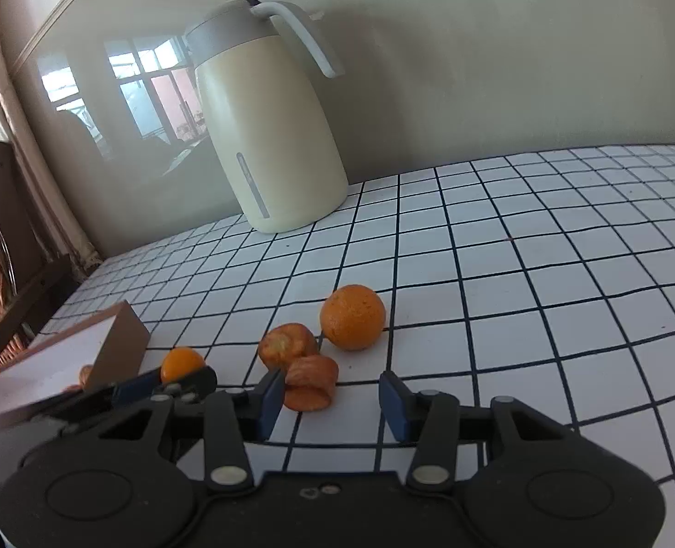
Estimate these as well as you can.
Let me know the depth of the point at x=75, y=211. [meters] 0.60
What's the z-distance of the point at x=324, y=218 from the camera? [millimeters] 377
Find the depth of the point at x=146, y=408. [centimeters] 8
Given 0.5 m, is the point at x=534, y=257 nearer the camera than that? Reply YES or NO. YES
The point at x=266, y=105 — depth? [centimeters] 31
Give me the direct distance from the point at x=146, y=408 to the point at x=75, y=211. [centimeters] 77
